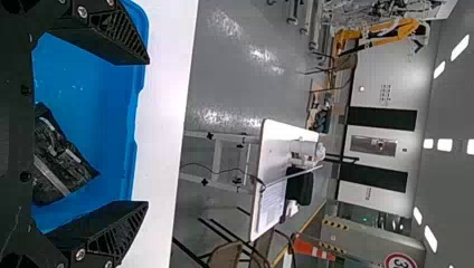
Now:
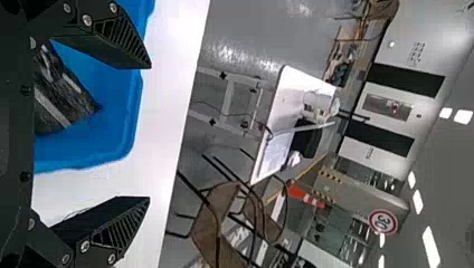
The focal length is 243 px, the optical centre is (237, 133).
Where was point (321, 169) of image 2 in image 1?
[324, 218]
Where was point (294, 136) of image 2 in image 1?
[287, 185]
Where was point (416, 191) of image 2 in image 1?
[426, 227]
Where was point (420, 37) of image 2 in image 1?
[385, 80]
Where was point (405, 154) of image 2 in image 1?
[403, 190]
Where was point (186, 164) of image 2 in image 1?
[183, 234]
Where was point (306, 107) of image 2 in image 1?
[294, 155]
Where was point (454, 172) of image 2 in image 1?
[455, 201]
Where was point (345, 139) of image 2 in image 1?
[341, 182]
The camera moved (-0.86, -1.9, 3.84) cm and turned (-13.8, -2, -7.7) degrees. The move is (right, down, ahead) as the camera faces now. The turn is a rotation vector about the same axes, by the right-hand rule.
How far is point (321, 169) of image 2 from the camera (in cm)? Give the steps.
In image 1: (324, 218)
Lens distortion: small
Corrected for the turn = (324, 218) rotated by (13.8, 2, 7.7) degrees = (321, 168)
Disparity in y = 168 - 169 = -1 px, too small to triangulate
Depth: about 792.7 cm
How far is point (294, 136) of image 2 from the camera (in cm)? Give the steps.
In image 1: (287, 185)
Lens distortion: small
Corrected for the turn = (287, 185) rotated by (13.8, 2, 7.7) degrees = (291, 133)
Disparity in x = 291 - 294 = -3 px, too small to triangulate
Depth: about 146.9 cm
